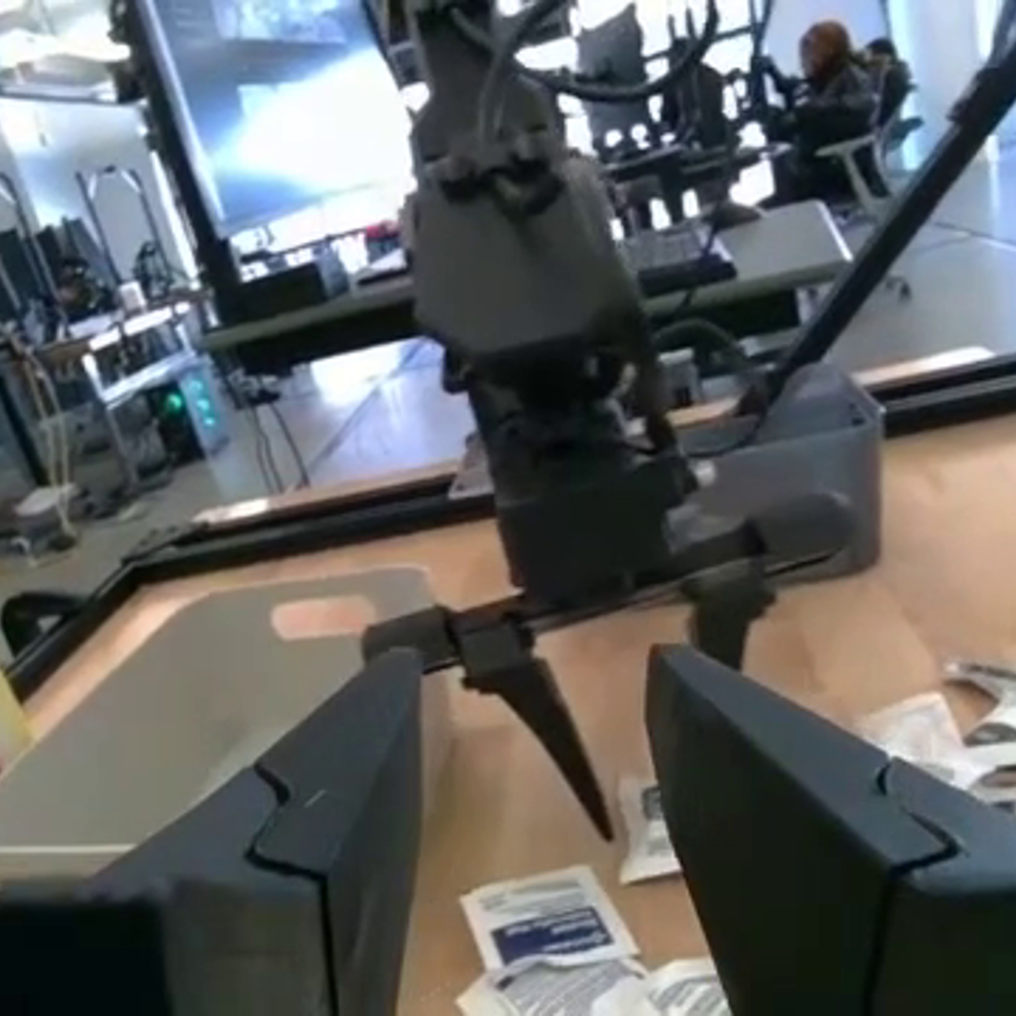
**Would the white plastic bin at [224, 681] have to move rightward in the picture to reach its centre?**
yes

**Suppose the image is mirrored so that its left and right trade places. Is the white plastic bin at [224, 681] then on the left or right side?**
right

